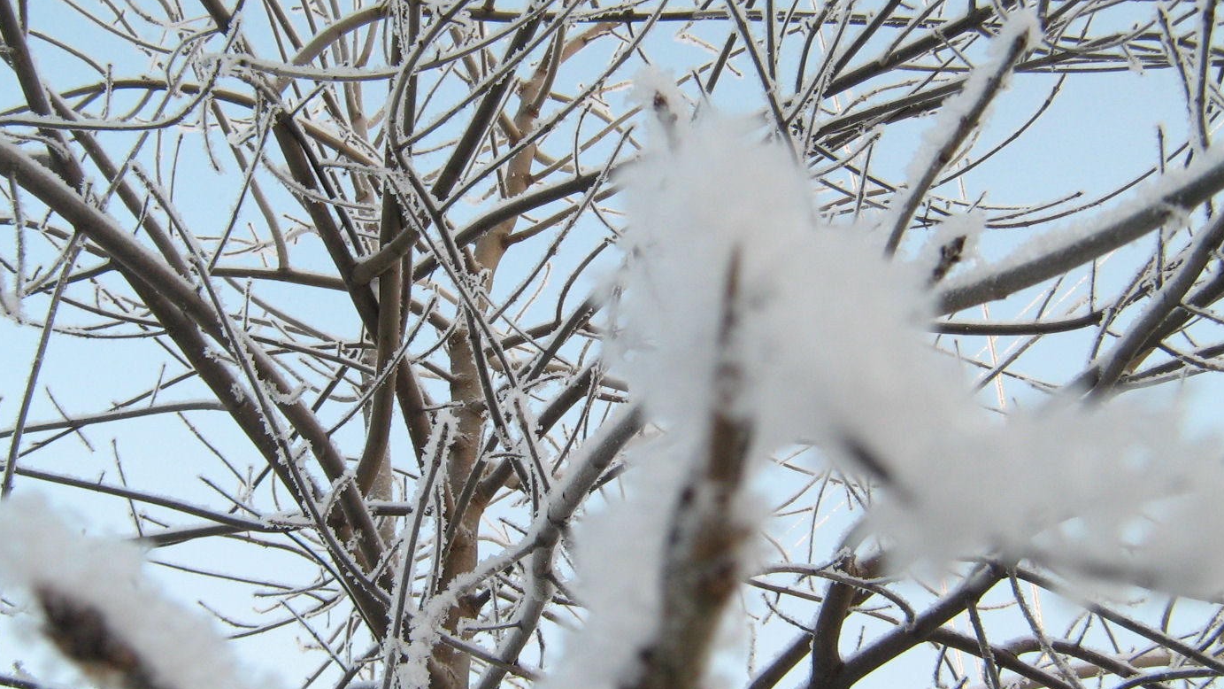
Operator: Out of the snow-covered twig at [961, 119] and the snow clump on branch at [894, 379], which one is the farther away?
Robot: snow-covered twig
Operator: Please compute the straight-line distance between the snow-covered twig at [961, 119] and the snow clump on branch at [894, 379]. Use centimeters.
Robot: 16.1
